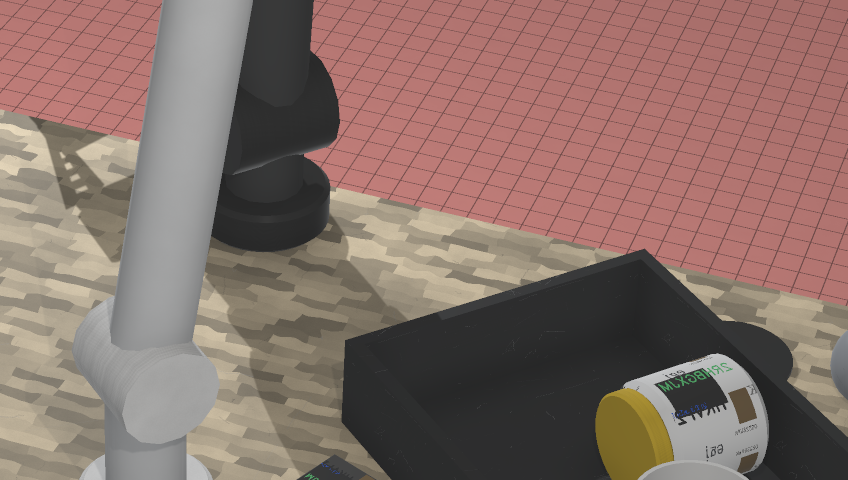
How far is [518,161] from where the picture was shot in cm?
394.5

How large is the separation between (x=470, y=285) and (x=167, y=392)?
0.42m

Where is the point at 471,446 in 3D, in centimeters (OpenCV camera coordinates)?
(3.5, 15.0, 207.7)

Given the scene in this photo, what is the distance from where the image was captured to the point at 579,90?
4.11m

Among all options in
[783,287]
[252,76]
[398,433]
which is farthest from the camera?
[783,287]

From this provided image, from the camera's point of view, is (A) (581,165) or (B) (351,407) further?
(A) (581,165)

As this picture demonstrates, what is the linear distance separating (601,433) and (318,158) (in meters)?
1.92

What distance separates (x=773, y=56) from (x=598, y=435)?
224.1cm

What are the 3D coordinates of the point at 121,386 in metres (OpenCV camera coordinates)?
(-0.198, 0.096, 1.873)

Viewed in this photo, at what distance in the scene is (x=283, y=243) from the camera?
226.4cm

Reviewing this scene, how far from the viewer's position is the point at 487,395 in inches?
83.77

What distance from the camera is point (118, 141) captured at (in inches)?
94.12

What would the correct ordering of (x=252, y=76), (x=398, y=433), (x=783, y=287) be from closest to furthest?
(x=398, y=433)
(x=252, y=76)
(x=783, y=287)

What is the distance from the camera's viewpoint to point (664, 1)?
4329mm

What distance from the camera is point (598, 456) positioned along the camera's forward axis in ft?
6.81

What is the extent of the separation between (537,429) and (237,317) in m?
0.26

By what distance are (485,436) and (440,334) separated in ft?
0.27

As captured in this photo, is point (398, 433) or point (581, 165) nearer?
point (398, 433)

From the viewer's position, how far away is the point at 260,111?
7.240 feet

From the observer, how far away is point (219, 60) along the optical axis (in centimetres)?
177.6

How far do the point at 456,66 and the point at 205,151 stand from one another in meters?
2.35

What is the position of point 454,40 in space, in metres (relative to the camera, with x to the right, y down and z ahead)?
(0.045, -0.293, 4.203)
